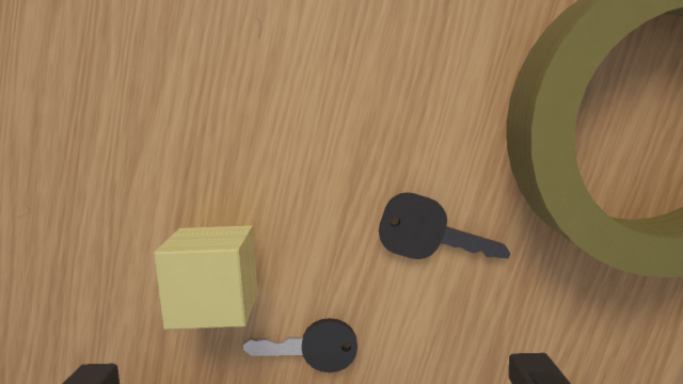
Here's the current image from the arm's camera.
(1) Next: the cube @ (207, 277) or the surface at (81, 315), which is closer to the camera? Answer in JSON.
Solution: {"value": "cube @ (207, 277)"}
(2) Find out if the surface at (396, 147) is farther than 40 cm from the camera
Answer in JSON.
Solution: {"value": false}
(3) Checking: how far is the key @ (313, 346) from my camera right now (centimetres)? Answer in JSON.
Solution: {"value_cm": 19.7}
(4) Where along the depth axis is the surface at (401, 241), counting from the camera (centimetres)? Answer in JSON.
Solution: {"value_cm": 18.7}
(5) The surface at (388, 194) is how far from the camera (centimetres)? Answer in JSON.
Solution: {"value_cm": 18.7}
(6) how far away is the surface at (211, 127) from the camera in this shot
(in centimetres) Answer in JSON.
Solution: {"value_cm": 18.1}
(7) distance camera the surface at (25, 220)
(in centimetres) Answer in JSON.
Solution: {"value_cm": 18.8}
